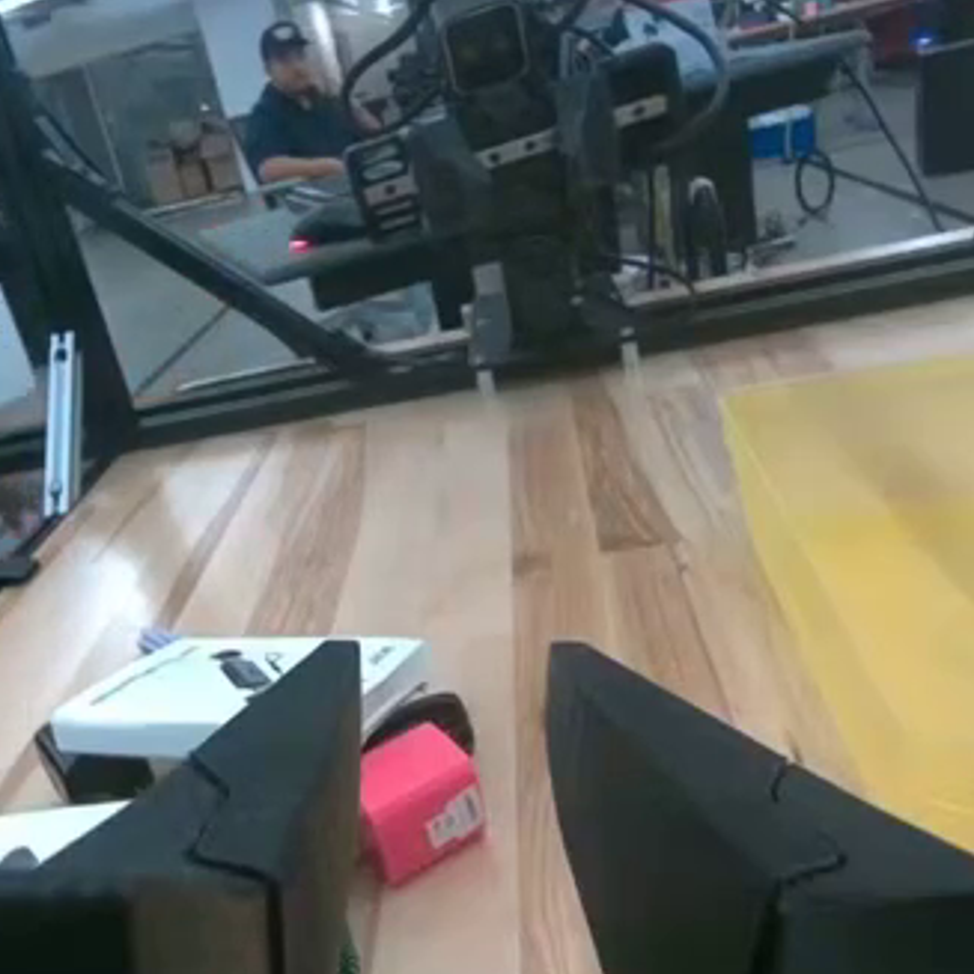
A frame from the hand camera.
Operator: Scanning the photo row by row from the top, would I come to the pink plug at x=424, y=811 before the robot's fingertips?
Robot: No.
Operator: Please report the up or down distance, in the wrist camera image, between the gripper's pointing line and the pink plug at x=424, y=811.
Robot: According to the wrist camera, the pink plug at x=424, y=811 sits relative to the claw's center line at 0.140 m down.
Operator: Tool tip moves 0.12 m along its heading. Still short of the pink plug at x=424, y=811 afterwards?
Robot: yes
